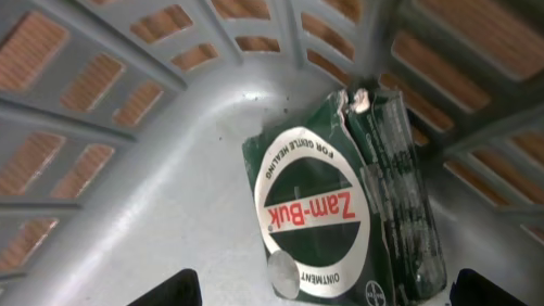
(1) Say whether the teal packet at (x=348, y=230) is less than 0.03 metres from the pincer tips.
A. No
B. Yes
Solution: B.
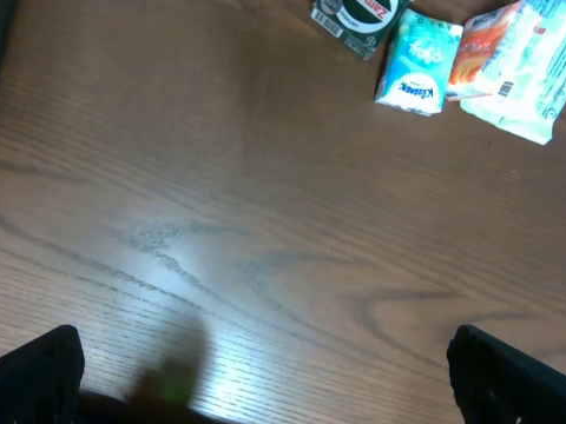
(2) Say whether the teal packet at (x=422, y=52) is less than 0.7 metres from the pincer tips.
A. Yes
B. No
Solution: A.
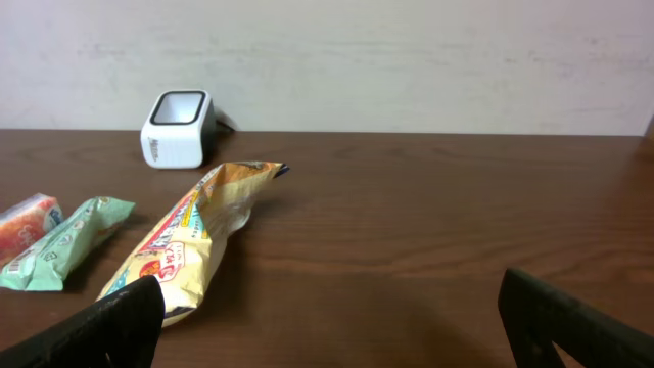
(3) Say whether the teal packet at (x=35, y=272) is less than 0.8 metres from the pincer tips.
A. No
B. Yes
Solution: B.
